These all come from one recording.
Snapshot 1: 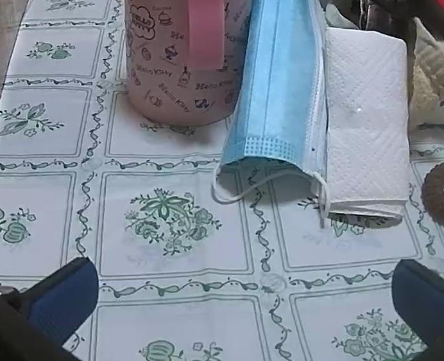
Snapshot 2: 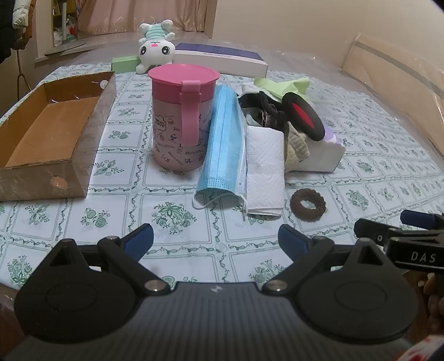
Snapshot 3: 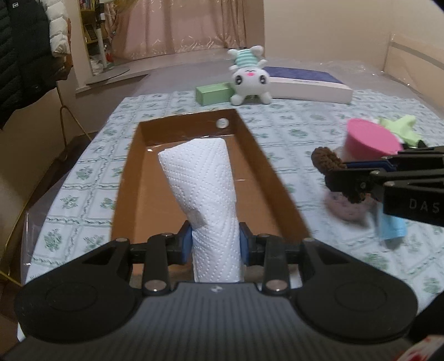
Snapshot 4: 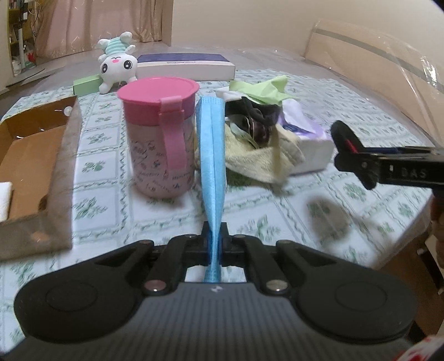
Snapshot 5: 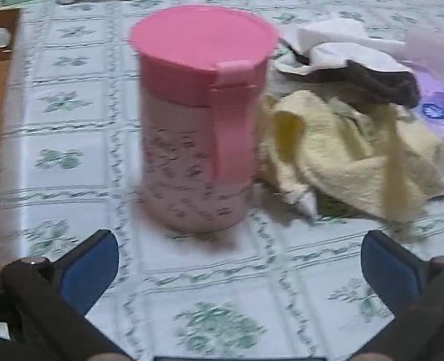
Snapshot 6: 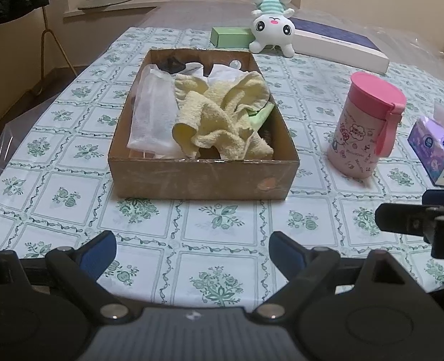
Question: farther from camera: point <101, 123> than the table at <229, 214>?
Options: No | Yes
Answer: Yes

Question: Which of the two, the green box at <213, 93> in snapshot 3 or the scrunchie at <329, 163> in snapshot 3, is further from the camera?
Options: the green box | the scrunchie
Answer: the green box

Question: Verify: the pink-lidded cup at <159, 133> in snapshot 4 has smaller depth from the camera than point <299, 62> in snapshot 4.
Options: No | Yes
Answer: Yes

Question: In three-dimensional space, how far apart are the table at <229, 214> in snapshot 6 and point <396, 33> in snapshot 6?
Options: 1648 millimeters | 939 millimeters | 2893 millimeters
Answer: 1648 millimeters

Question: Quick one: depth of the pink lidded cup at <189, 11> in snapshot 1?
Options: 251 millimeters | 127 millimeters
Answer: 251 millimeters

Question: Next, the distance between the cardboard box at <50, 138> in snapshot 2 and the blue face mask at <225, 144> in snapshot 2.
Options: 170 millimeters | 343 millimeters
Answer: 343 millimeters

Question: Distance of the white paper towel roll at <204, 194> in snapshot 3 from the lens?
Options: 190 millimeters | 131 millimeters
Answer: 131 millimeters

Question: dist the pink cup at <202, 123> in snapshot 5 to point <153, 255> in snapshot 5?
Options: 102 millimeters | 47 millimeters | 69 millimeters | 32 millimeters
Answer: 102 millimeters

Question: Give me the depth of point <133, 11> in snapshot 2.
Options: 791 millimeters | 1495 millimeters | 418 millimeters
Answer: 1495 millimeters

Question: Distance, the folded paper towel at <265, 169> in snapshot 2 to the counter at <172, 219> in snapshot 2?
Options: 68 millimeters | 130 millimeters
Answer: 130 millimeters

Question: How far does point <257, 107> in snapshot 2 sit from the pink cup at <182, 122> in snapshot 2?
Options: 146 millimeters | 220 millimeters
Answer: 146 millimeters

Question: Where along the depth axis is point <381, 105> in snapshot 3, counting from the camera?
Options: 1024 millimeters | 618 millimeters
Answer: 618 millimeters

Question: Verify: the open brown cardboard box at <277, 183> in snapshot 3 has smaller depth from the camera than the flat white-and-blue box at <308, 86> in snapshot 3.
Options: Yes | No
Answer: Yes

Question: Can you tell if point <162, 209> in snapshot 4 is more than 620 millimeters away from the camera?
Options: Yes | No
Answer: No

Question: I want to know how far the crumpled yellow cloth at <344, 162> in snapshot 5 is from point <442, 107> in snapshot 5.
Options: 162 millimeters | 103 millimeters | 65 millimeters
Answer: 103 millimeters

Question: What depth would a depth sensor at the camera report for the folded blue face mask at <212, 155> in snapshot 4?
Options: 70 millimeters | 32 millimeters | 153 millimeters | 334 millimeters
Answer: 153 millimeters

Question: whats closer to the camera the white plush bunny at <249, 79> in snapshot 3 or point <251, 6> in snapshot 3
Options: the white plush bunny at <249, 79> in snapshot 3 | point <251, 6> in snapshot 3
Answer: the white plush bunny at <249, 79> in snapshot 3

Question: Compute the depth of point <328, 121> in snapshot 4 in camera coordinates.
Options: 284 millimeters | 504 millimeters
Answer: 504 millimeters

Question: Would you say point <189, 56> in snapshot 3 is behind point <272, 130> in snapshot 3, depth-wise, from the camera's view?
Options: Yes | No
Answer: Yes

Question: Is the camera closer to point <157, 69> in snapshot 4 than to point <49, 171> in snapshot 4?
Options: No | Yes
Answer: No

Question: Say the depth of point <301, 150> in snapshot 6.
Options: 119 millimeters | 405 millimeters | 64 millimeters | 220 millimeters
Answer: 405 millimeters

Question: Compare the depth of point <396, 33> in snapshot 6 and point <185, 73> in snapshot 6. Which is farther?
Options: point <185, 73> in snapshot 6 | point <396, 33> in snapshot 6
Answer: point <396, 33> in snapshot 6

